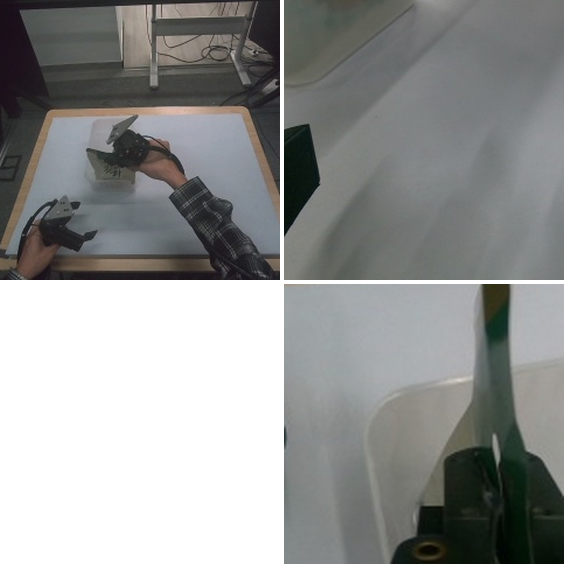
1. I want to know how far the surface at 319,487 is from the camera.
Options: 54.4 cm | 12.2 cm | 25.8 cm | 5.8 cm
25.8 cm
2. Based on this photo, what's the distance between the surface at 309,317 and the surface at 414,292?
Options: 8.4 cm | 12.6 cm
8.4 cm
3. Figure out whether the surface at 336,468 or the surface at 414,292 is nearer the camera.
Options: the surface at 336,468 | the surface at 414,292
the surface at 336,468
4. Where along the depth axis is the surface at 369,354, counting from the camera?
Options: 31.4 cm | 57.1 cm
31.4 cm
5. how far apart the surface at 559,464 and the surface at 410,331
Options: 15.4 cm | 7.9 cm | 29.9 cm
15.4 cm
